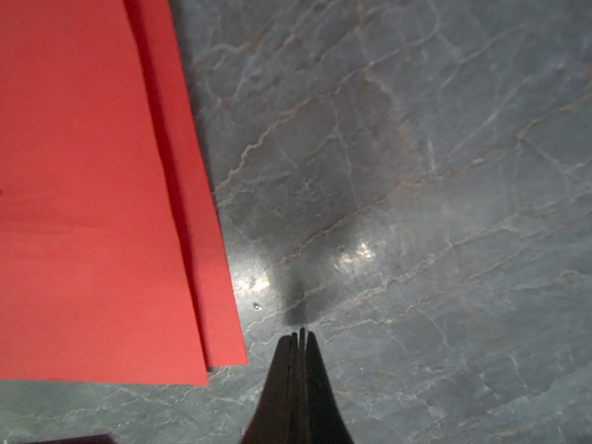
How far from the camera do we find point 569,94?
71 mm

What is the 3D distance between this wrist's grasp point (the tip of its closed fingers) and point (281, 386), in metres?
0.026

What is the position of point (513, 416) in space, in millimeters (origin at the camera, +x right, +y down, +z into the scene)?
(114, 95, 135)

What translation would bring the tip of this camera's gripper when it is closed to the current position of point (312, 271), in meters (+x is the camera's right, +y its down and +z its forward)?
(0.007, -0.031, -0.001)

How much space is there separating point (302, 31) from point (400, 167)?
47mm

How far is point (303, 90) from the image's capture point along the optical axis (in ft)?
0.230

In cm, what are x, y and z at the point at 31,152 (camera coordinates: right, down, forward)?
(-8.3, -2.0, 7.6)

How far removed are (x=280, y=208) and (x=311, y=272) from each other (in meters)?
0.028

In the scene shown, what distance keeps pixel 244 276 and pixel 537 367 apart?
0.464 feet

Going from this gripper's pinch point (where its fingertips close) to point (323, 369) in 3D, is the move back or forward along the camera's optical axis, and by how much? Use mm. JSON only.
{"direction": "back", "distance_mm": 17}

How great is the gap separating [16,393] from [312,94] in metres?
0.195

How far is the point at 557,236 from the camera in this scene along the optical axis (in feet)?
0.296

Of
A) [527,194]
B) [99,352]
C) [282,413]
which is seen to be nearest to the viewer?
[282,413]

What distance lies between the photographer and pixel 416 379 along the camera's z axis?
122 millimetres

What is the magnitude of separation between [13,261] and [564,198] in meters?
0.199

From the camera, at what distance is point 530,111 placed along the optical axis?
73 millimetres

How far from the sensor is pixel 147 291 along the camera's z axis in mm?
99

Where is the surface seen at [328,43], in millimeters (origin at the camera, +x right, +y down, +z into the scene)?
(9, -45, 66)

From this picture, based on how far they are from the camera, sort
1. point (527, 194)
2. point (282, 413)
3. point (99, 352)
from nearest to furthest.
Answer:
point (282, 413), point (527, 194), point (99, 352)

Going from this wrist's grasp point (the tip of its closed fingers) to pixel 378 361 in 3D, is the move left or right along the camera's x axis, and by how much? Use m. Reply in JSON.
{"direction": "right", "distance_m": 0.039}

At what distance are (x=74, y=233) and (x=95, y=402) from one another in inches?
3.82

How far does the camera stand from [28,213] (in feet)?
0.278

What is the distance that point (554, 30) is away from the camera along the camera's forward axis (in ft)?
0.212

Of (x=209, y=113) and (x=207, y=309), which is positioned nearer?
(x=209, y=113)

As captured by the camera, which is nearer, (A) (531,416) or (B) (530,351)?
(B) (530,351)

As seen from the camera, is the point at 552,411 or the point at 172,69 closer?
the point at 172,69

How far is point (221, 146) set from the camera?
0.077 metres
